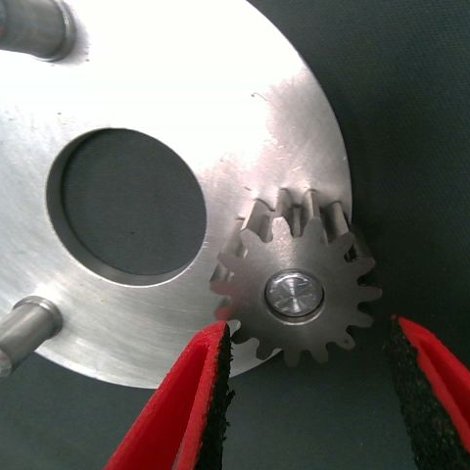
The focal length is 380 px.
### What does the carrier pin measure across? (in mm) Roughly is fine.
14 millimeters

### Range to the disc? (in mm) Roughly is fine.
100 millimeters

